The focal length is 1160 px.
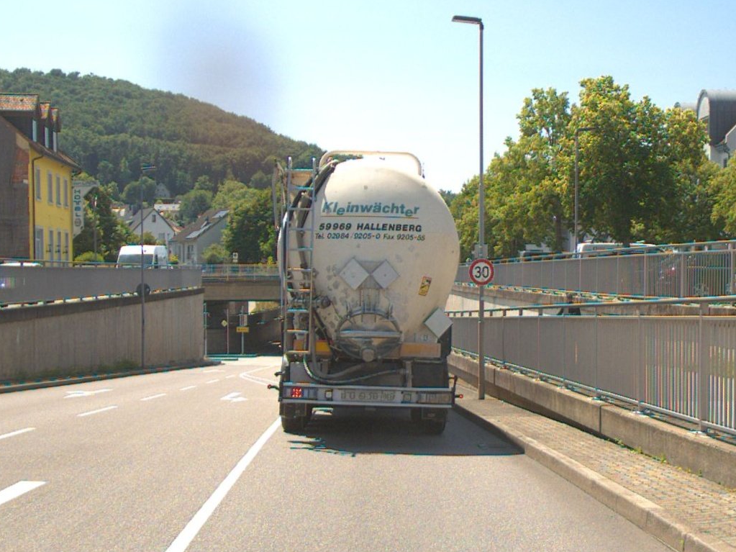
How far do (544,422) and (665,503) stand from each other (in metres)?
9.18

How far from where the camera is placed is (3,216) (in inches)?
2545

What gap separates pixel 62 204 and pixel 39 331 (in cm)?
3931

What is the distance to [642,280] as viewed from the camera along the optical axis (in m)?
28.4

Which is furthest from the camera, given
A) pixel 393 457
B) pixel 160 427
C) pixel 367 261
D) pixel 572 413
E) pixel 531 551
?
pixel 160 427

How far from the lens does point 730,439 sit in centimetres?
1076

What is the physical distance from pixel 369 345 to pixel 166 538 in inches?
277

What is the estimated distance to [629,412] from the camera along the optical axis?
1400cm

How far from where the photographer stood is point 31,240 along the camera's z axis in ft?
213

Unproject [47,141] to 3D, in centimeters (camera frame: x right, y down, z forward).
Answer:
(-1895, -757, 7026)

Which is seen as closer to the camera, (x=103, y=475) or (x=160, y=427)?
(x=103, y=475)

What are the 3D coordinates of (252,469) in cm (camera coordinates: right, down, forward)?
(-126, 201, 1266)

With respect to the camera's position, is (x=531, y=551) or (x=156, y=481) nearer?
(x=531, y=551)

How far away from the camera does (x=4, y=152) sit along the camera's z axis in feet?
212

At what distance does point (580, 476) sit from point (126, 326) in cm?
3908

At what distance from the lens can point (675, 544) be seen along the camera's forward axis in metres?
8.14

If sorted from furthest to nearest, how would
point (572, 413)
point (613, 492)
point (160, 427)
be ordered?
point (160, 427)
point (572, 413)
point (613, 492)

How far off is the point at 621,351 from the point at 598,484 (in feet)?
14.1

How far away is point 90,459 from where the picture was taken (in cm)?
1345

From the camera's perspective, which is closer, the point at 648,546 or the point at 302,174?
the point at 648,546

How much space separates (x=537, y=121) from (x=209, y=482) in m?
46.8

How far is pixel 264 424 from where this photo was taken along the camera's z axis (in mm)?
19769

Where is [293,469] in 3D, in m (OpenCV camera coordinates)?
(-0.82, 2.03, 12.79)
